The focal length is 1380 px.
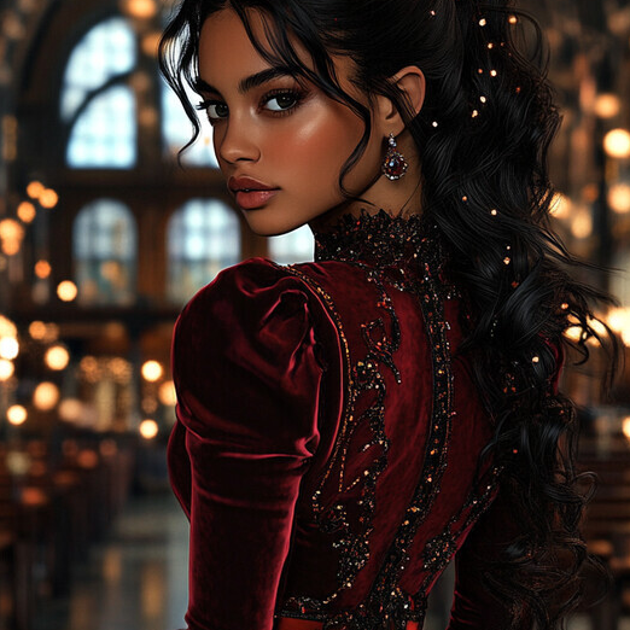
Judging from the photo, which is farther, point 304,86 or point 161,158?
point 161,158

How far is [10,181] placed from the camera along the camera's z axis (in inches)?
1287

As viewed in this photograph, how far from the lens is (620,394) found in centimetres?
246

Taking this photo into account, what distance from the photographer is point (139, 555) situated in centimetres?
1399

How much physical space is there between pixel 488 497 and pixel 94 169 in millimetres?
33750

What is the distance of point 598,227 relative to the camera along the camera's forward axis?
25.1m

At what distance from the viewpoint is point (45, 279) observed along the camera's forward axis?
32.7 meters

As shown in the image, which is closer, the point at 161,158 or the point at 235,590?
the point at 235,590

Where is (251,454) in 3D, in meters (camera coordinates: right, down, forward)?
(-0.05, 0.11, 1.11)

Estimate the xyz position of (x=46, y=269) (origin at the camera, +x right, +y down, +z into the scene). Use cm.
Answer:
(-623, -105, 3226)

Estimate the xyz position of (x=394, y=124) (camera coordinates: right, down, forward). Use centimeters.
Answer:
(7, -18, 131)

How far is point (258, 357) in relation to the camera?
44.3 inches

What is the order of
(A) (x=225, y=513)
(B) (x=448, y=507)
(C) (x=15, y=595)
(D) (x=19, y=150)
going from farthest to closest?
(D) (x=19, y=150) → (C) (x=15, y=595) → (B) (x=448, y=507) → (A) (x=225, y=513)

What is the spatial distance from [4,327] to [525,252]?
864 inches

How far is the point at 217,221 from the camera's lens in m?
34.6

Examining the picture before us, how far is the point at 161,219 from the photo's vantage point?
113 feet

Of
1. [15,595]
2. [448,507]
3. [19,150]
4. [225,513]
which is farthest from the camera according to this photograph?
[19,150]

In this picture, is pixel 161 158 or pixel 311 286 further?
pixel 161 158

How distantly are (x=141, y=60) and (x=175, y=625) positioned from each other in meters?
24.9

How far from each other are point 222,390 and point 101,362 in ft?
99.8

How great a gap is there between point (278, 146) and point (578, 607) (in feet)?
2.08

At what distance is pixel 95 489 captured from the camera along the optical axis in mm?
15446

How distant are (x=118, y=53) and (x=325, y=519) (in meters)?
34.7
